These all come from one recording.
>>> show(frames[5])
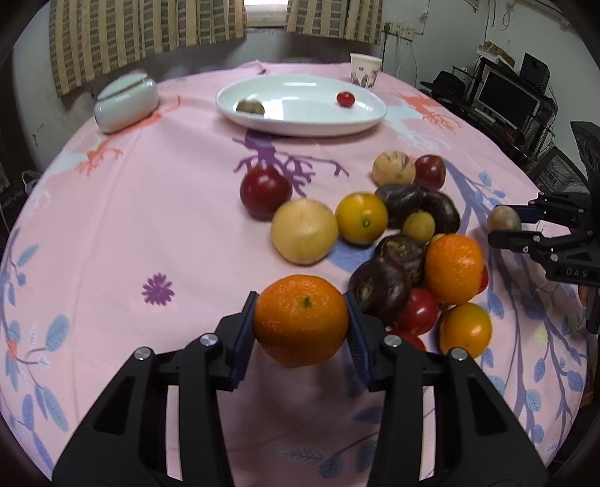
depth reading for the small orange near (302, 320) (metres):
0.09
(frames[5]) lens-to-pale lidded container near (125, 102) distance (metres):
0.26
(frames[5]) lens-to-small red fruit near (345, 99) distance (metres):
0.32
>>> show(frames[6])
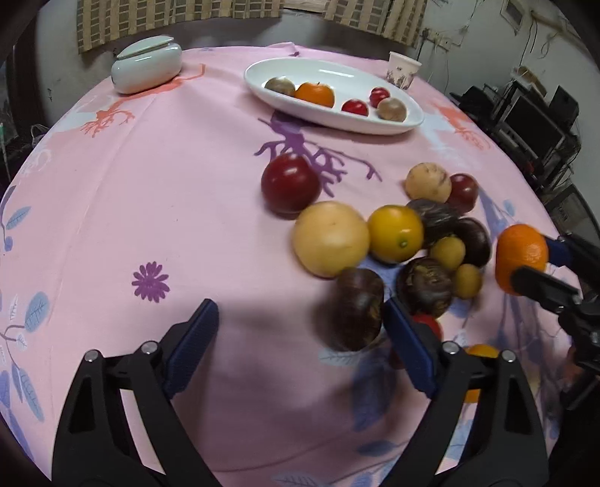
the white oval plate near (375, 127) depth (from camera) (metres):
0.21
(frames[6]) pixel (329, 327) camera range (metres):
0.12
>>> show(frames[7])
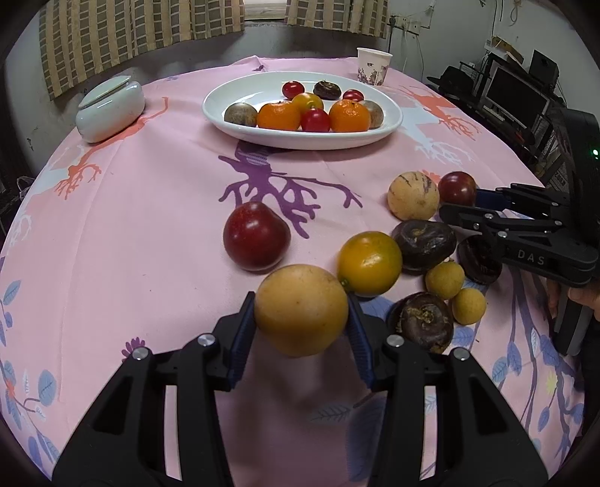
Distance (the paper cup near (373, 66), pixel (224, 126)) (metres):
0.34
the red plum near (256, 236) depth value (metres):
0.12
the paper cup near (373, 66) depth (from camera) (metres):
0.33
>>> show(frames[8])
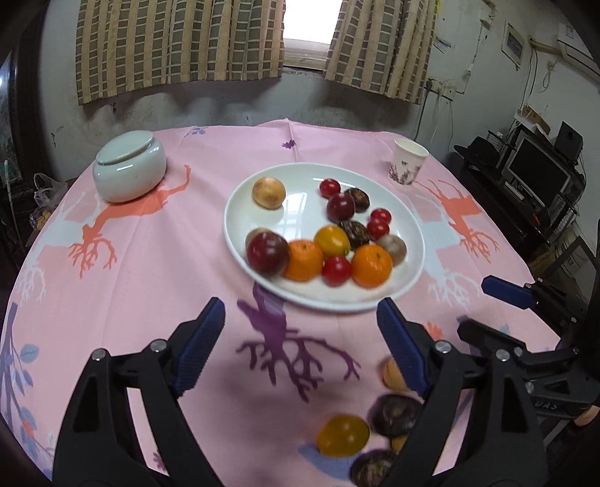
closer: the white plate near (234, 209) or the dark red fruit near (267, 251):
dark red fruit
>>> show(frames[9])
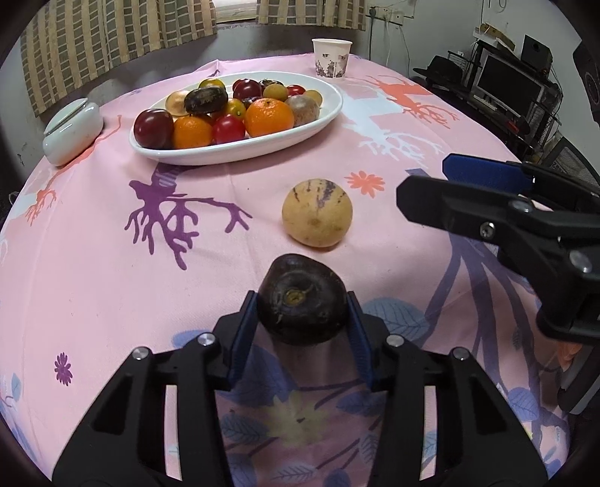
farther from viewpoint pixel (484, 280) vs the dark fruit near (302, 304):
pixel (484, 280)
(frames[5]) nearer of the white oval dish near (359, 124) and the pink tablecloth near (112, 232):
pink tablecloth
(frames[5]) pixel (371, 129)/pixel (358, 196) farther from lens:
pixel (371, 129)
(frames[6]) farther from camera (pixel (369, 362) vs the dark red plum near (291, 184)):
dark red plum near (291, 184)
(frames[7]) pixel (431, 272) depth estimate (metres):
0.13
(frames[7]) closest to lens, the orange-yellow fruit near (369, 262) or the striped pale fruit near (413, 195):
orange-yellow fruit
